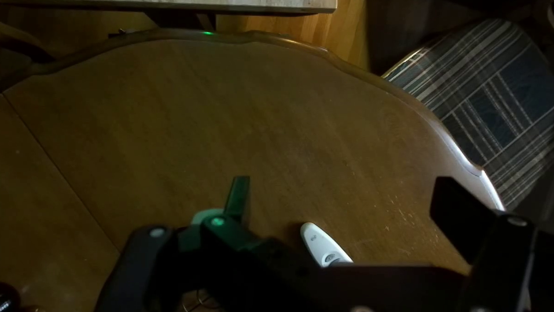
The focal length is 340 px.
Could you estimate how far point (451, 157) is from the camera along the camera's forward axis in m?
0.58

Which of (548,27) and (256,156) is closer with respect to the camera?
(256,156)

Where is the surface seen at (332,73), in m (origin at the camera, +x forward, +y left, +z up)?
(0.550, -0.091, 0.134)

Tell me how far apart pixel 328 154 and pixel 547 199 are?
104.8cm

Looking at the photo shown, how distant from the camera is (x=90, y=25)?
45.88 inches

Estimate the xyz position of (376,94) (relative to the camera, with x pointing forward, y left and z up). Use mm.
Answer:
(559, -164, 101)

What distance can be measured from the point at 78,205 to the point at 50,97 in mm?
174

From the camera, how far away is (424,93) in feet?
2.82

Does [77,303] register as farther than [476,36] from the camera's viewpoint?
No

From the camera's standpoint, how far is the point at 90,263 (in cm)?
55.9

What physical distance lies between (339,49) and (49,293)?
115.7 cm

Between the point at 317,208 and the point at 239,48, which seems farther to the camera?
the point at 317,208

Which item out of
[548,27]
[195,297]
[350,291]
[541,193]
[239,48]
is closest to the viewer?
[350,291]

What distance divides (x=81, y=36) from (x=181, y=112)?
886 mm

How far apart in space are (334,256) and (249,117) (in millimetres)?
271

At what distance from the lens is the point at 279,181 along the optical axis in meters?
0.57

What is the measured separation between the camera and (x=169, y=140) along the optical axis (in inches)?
21.45

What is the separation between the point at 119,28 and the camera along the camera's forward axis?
1.17m

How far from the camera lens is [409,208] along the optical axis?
589mm

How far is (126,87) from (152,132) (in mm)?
81

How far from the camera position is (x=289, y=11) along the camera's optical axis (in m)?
0.56

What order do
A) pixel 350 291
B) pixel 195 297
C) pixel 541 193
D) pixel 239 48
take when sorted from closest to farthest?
1. pixel 350 291
2. pixel 239 48
3. pixel 195 297
4. pixel 541 193

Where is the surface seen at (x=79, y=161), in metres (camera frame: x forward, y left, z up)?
(0.537, 0.314, -0.008)
